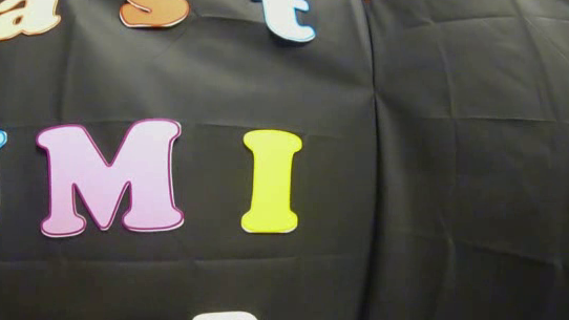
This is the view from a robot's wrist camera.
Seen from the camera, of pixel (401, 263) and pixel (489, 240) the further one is pixel (401, 263).
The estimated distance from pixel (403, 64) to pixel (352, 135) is 37.7 cm.
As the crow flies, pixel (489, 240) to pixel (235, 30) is 99.4 cm.
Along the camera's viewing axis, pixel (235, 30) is 99.9 cm out.
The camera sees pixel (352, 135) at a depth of 111.1 cm.
